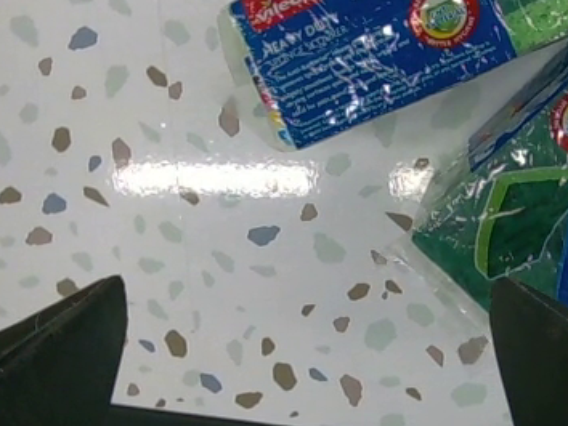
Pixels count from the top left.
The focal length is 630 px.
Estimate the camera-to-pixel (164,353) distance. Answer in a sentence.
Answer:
Its depth is about 39.5 cm.
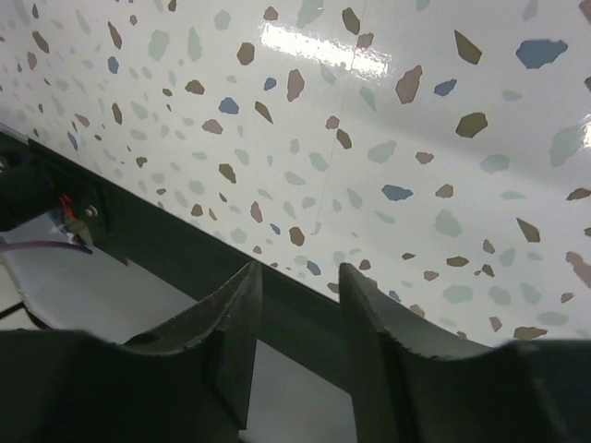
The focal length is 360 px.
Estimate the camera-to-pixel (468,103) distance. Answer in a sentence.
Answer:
Its depth is about 18.6 cm.
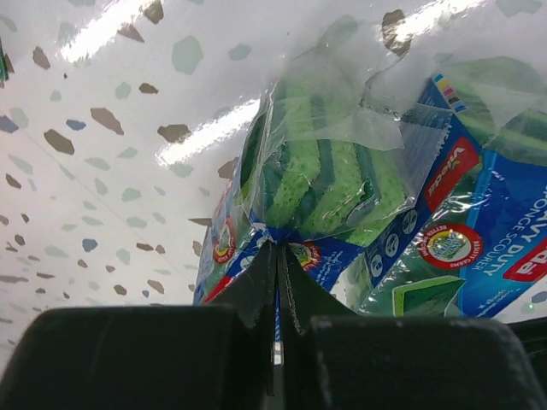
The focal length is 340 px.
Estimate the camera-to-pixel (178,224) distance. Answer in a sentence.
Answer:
Its depth is about 24.5 cm.
